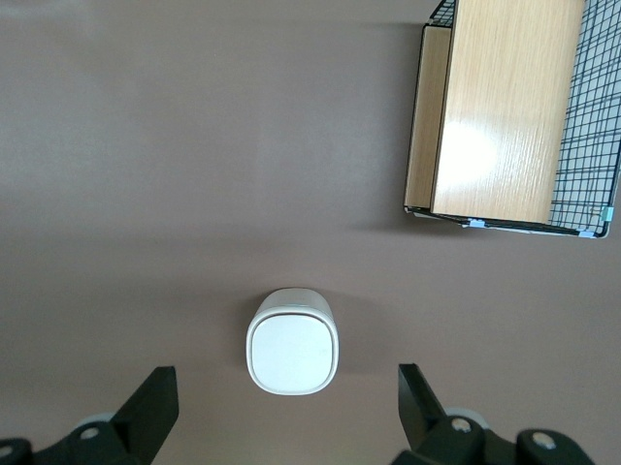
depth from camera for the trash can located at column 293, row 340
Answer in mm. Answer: Around 535 millimeters
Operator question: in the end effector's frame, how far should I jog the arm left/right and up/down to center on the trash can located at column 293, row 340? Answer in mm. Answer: Left: 23 millimeters, then down: 148 millimeters
